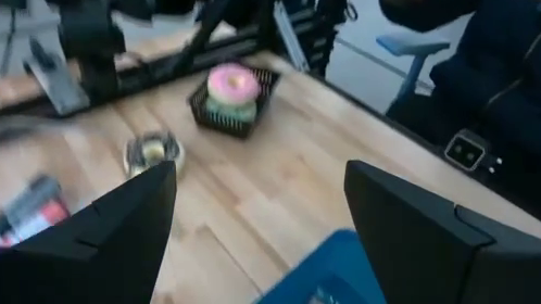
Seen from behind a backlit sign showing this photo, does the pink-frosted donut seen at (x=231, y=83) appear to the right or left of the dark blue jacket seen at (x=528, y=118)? Right.
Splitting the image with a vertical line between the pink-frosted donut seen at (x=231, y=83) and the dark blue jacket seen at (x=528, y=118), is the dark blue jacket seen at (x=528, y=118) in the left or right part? Right.
